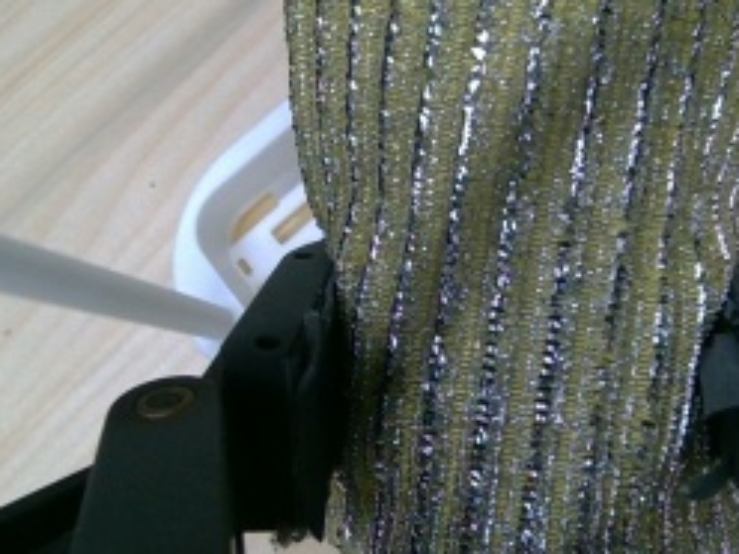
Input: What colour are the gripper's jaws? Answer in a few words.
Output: Black
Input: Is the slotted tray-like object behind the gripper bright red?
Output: No, the slotted tray-like object is white.
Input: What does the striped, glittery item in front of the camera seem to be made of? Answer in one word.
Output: Fabric
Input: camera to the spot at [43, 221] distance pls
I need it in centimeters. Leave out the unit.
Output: 20.2
